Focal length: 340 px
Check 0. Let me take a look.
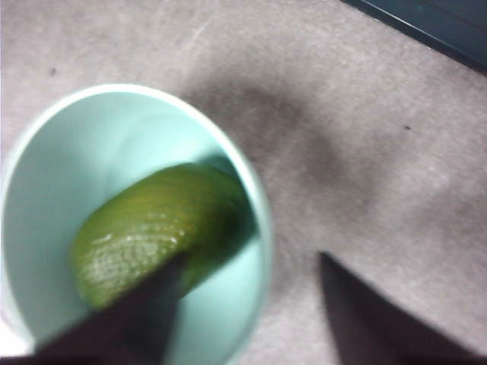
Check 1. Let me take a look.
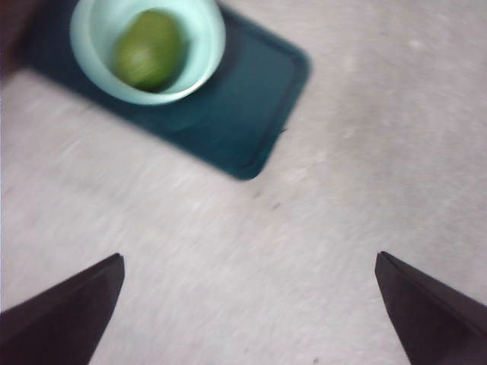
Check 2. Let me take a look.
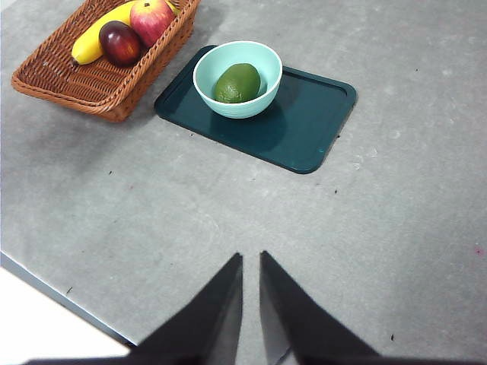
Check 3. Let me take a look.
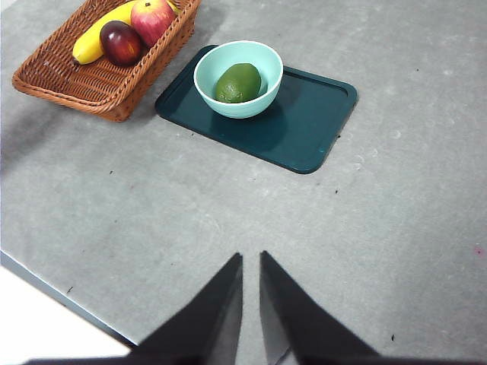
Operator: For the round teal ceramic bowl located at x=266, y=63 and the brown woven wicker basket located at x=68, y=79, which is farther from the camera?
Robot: brown woven wicker basket
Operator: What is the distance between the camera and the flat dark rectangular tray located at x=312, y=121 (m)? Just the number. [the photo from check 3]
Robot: 0.473
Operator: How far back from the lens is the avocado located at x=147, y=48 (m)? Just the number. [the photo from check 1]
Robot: 0.309
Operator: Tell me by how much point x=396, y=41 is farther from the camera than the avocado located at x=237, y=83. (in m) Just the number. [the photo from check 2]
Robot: 0.080
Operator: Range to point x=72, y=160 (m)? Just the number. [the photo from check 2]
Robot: 0.490
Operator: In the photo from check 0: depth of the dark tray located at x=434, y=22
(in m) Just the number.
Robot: 0.136
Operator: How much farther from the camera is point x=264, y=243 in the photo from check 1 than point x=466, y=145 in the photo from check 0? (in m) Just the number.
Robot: 0.225
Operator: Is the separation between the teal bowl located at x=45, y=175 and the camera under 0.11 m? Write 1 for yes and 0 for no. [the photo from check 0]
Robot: 0
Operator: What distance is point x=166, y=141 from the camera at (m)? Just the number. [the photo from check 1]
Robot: 0.354
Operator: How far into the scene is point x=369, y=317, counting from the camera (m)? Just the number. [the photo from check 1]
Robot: 0.371
